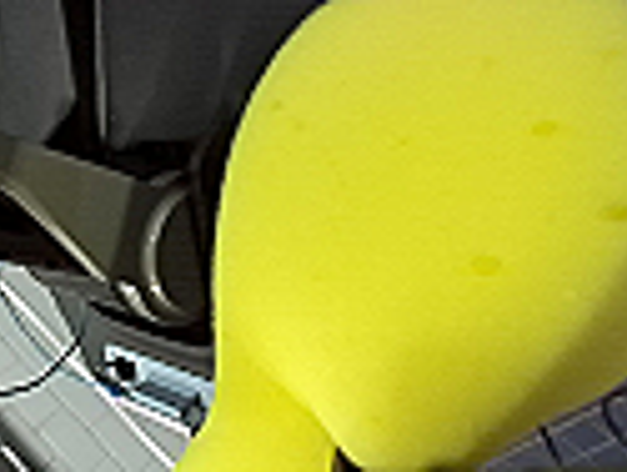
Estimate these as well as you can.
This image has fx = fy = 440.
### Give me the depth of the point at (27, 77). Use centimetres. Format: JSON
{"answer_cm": 47.6}

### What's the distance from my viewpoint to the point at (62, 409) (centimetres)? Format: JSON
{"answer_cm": 101.8}

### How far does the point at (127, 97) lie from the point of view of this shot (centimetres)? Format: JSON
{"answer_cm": 45.0}

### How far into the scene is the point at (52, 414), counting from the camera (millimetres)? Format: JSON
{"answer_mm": 1001}

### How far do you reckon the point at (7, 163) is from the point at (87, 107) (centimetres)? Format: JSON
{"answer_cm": 23.0}

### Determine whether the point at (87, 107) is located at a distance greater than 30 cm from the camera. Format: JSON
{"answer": true}

